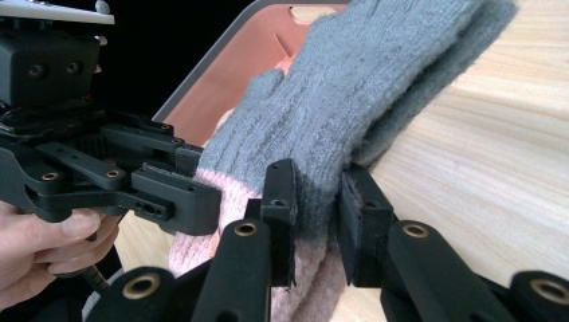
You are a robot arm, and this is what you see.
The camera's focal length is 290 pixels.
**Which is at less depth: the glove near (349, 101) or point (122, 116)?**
The glove near (349, 101) is closest.

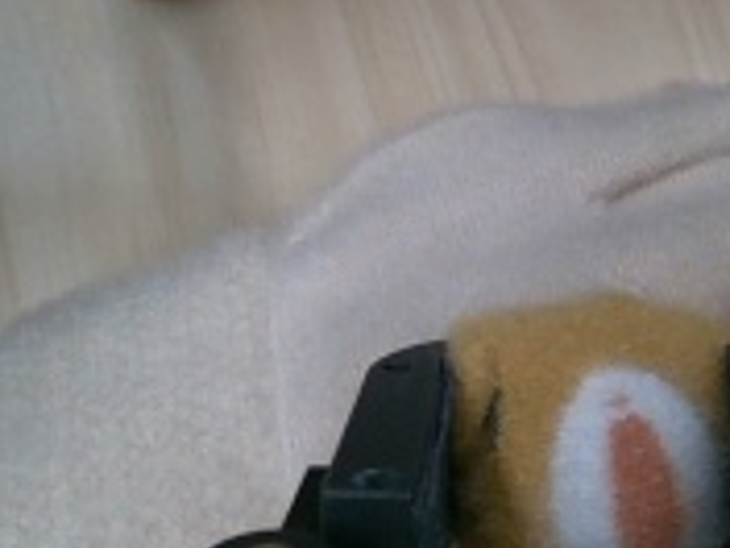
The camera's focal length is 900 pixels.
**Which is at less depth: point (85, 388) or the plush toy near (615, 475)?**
The plush toy near (615, 475) is closest.

